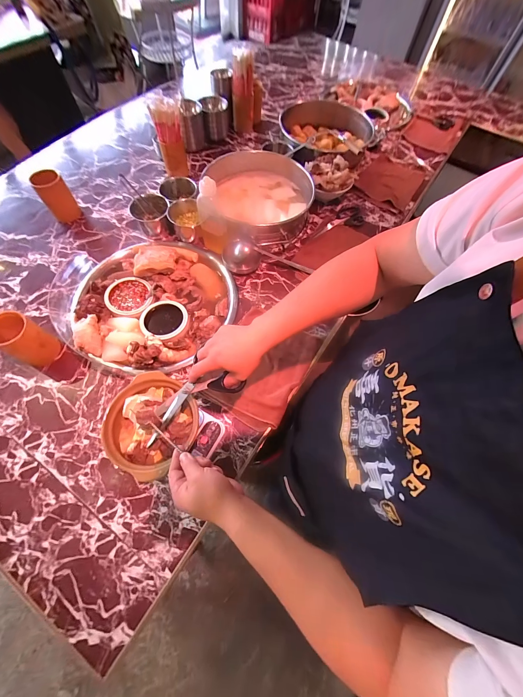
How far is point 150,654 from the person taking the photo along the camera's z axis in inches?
41.33

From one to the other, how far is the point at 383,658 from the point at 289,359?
1.705 ft

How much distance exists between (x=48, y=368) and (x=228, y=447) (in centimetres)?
48.5

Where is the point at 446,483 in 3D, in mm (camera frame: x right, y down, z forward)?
(135, 99, 197)

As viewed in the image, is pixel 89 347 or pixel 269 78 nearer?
pixel 89 347

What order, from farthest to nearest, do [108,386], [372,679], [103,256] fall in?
1. [103,256]
2. [108,386]
3. [372,679]

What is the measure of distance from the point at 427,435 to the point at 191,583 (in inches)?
53.94

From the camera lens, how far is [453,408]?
20.1cm

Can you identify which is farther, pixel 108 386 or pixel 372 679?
pixel 108 386

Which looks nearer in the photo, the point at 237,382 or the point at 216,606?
the point at 237,382

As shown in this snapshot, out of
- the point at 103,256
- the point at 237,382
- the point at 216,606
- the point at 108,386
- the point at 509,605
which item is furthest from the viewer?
the point at 216,606

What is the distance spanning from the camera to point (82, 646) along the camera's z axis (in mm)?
459

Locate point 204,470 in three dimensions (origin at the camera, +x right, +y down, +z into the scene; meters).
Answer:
(-0.084, 0.179, 0.397)

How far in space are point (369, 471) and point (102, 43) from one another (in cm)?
294.4

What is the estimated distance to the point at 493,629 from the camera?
0.156 m

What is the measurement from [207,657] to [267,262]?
4.964ft

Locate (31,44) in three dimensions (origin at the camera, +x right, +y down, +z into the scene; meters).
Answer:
(-1.458, -1.925, 1.708)

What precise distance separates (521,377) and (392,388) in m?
0.099

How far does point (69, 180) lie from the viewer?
37.95 inches

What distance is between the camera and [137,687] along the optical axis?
1003mm

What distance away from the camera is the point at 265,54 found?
144.8 cm

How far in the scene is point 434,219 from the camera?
30.5 centimetres

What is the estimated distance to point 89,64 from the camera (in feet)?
6.164
